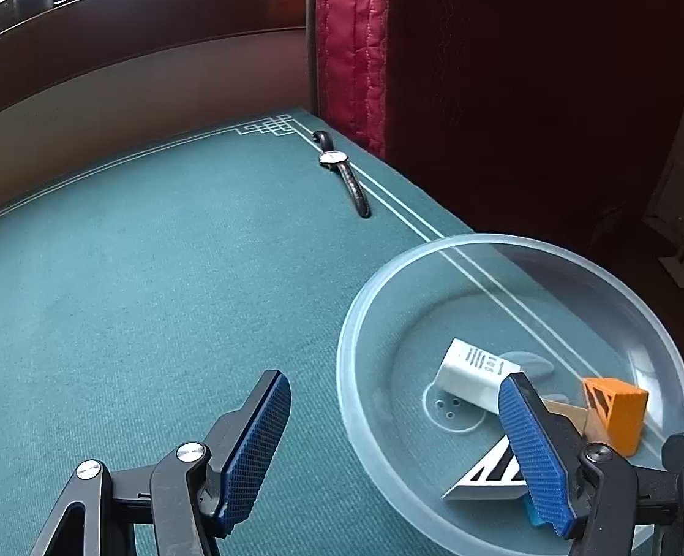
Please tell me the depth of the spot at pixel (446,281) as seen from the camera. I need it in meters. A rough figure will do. Around 0.27 m.
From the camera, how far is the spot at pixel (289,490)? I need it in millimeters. It's 166 mm away.
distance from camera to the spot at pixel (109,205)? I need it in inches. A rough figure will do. The spot at pixel (109,205) sits about 14 in away.
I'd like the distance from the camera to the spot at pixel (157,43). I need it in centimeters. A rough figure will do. Around 41 cm.
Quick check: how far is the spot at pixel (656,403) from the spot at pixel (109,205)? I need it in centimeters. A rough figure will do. I'd say 52 cm.
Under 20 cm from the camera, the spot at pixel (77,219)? no
